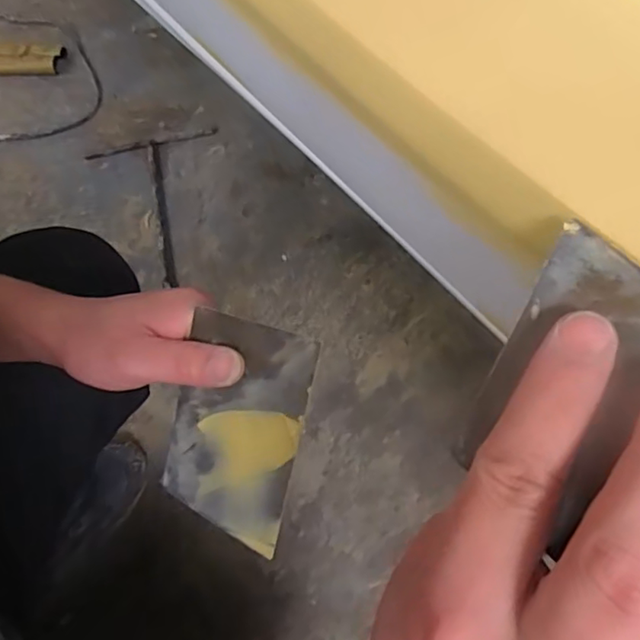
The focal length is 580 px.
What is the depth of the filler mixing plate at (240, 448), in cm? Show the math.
Edges: (259, 322), (215, 524)
True size: about 11.6 cm
Apparent size = sqrt((259 - 215)^2 + (524 - 322)^2) = 207 px
Distance = focal length * true size / apparent size = 580 * 11.6 / 207 = 32.5 cm
